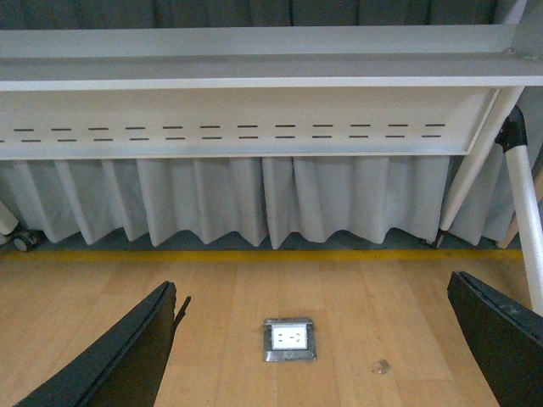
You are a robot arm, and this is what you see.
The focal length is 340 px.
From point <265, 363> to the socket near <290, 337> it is 9 cm.
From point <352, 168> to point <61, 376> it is 89 cm.
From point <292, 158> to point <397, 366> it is 54 cm.
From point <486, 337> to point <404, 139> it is 80 cm.
